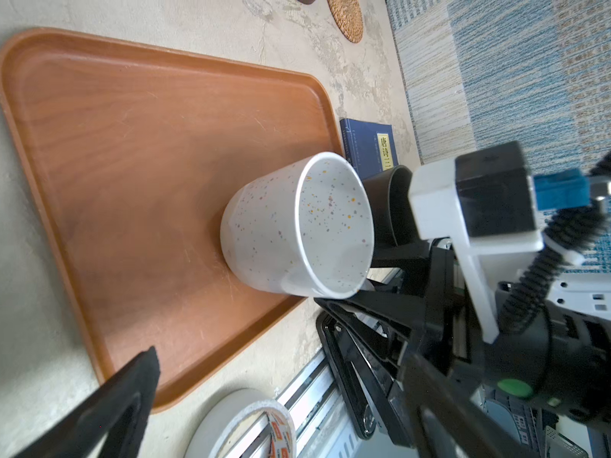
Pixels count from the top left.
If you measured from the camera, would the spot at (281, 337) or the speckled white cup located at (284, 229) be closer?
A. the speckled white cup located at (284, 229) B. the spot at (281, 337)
A. the speckled white cup located at (284, 229)
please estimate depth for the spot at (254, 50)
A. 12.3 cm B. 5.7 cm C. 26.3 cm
C. 26.3 cm
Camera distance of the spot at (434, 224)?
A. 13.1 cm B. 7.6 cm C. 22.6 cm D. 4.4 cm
A. 13.1 cm
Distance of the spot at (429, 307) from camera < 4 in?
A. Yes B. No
B. No
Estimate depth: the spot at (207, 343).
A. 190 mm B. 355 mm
A. 190 mm
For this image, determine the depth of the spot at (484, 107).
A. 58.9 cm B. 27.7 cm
A. 58.9 cm
